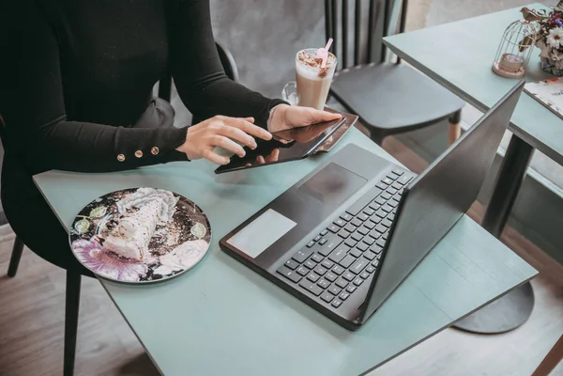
far object the glass of iced coffee vs the dessert slice:
glass of iced coffee
the glass of iced coffee aperture needed (m):
0.07
the dessert slice width, estimated (m):
0.05
the plate with dessert long side (m):
0.20
depth to the laptop keyboard (m):
1.27
